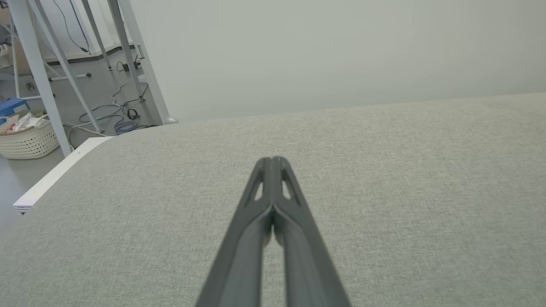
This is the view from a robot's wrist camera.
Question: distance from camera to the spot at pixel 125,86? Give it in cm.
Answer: Around 190.5 centimeters.

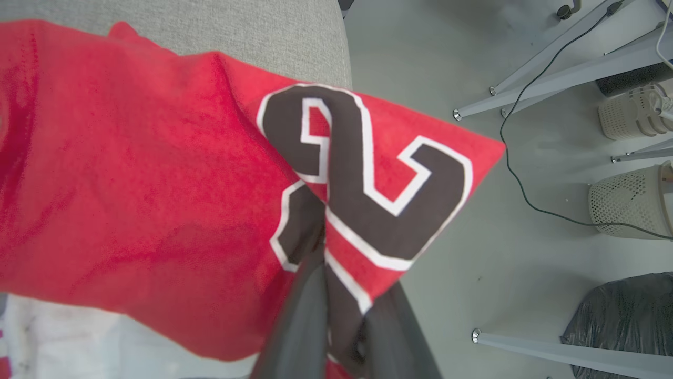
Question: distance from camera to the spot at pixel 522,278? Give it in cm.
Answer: Around 87.5 centimeters.

